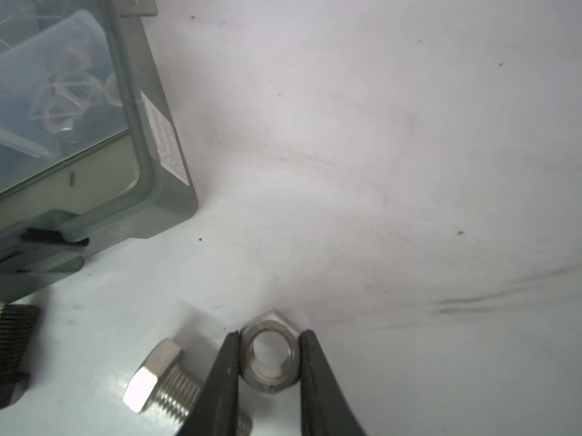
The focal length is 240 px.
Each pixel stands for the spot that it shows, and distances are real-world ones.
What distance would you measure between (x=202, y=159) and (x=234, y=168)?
0.018 m

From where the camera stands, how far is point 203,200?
12.2cm

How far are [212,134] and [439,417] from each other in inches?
6.02

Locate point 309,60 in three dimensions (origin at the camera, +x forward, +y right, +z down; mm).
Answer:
(131, 9, -81)

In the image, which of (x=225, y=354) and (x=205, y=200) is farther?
(x=205, y=200)

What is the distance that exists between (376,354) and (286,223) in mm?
64

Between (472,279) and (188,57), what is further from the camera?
(188,57)

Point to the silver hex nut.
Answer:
(268,363)

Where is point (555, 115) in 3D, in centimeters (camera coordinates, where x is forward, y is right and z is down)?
(12.0, 11.7, -4.3)

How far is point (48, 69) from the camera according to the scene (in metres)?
0.084

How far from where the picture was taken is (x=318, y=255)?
0.116 m

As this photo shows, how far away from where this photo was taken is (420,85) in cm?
12.5

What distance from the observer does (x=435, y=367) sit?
0.351ft

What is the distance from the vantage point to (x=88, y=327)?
0.117 m

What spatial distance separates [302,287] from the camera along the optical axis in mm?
114

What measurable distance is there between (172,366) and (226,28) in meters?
0.167

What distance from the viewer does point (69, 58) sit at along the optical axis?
0.276 ft

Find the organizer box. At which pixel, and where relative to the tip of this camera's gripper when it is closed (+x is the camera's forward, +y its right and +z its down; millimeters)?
(168,196), offset (-9, -35, -53)

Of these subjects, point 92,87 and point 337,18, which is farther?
point 337,18

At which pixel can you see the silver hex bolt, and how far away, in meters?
(160, 381), 0.092 meters
